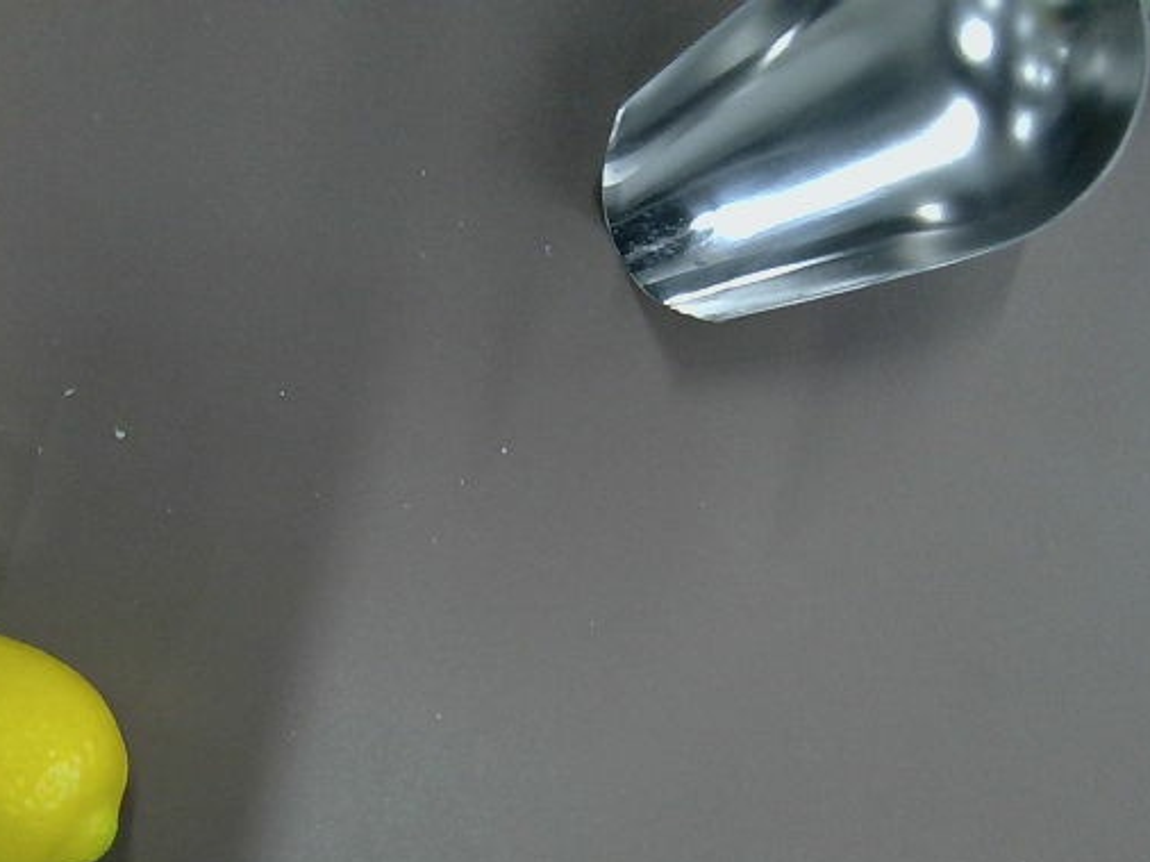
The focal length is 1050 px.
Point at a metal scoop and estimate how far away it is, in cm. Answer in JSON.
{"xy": [837, 146], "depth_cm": 30.8}
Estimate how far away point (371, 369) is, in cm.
32.5
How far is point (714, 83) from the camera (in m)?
0.308
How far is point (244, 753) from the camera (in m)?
0.334
